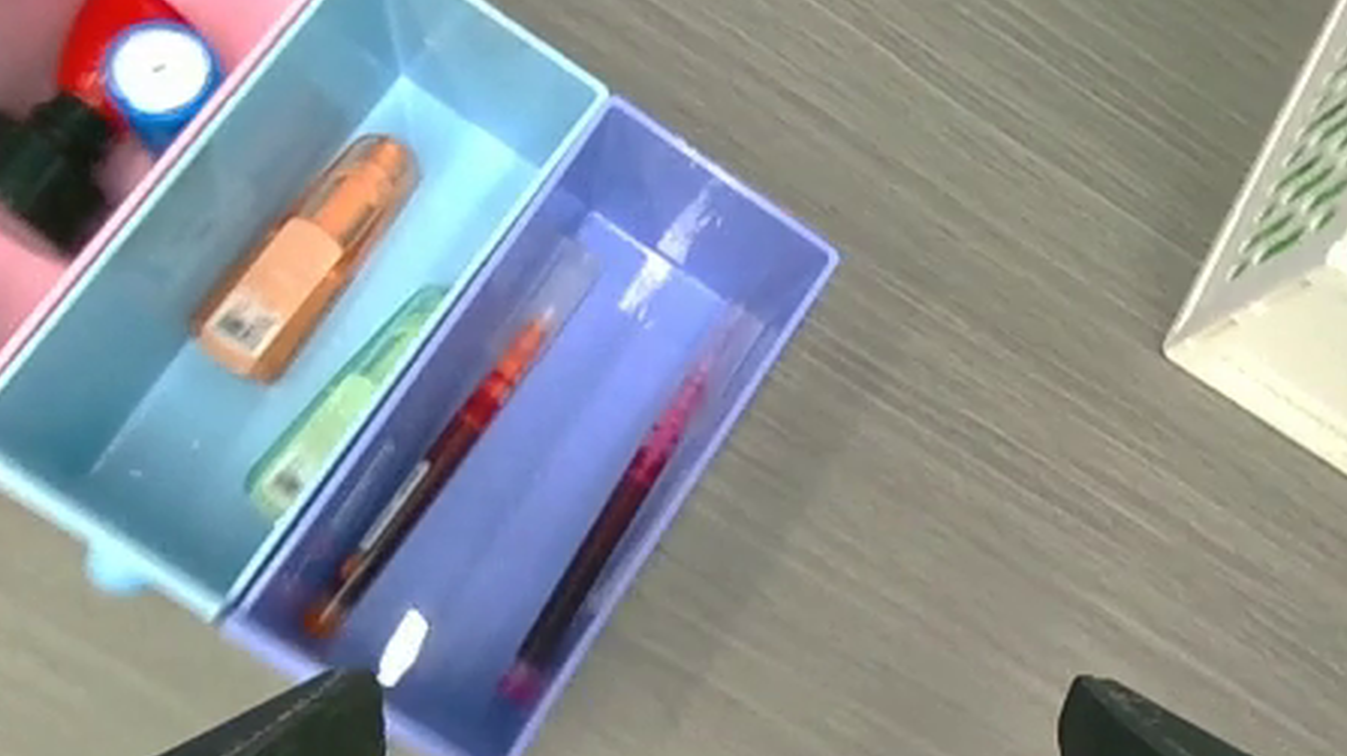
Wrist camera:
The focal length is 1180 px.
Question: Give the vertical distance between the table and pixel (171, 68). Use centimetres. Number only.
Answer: 6.8

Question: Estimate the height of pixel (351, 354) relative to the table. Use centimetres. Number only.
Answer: 0.0

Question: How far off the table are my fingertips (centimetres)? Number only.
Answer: 21.4

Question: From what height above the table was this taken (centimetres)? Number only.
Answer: 36.2

